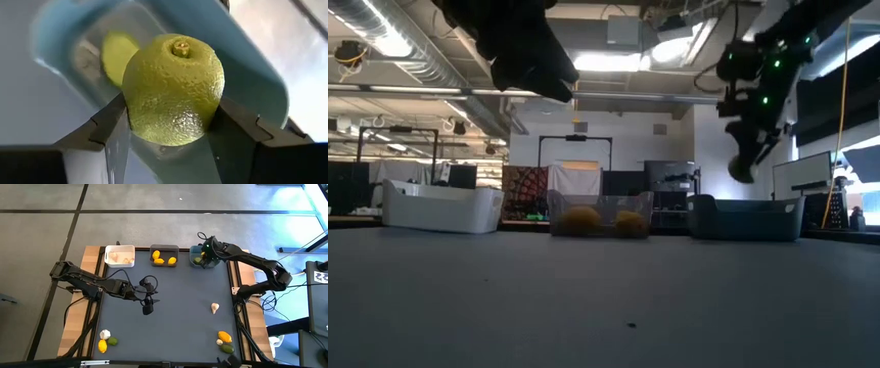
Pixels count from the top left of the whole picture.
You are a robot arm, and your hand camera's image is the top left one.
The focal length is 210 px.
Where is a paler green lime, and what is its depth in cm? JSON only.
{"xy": [114, 54], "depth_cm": 20.0}
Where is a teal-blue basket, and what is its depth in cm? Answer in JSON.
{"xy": [64, 23], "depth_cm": 18.7}
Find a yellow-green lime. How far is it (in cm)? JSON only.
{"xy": [173, 88], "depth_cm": 8.2}
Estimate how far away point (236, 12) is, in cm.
29.8
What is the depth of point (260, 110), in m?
0.204
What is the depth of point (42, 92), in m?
0.219
